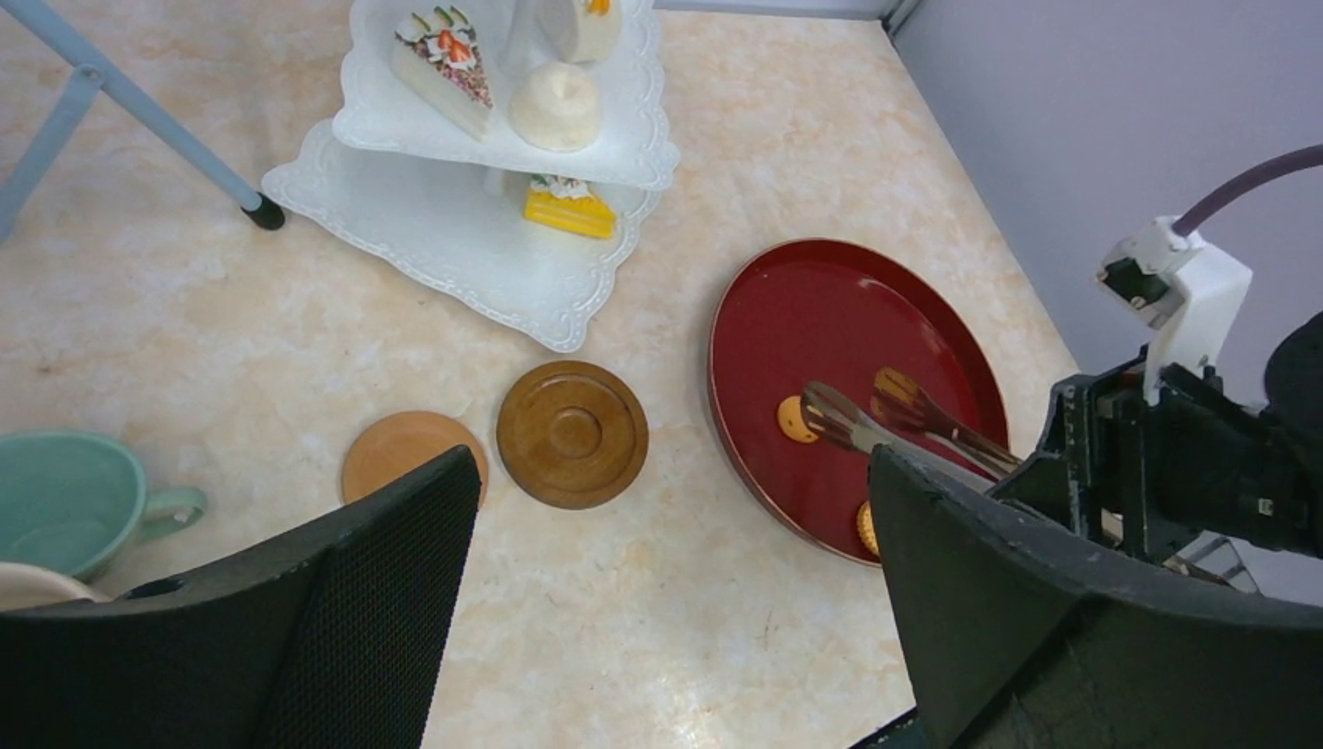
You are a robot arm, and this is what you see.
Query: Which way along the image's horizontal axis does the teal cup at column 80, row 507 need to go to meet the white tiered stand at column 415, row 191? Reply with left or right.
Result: right
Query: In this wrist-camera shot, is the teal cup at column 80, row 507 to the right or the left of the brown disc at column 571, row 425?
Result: left
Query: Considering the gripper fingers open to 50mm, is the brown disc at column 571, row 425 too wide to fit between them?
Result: Yes
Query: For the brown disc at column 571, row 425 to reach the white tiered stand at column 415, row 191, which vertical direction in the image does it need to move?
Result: up
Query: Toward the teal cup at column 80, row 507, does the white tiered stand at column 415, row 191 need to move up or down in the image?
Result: down
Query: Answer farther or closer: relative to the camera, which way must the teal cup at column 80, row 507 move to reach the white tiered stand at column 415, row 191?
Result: farther
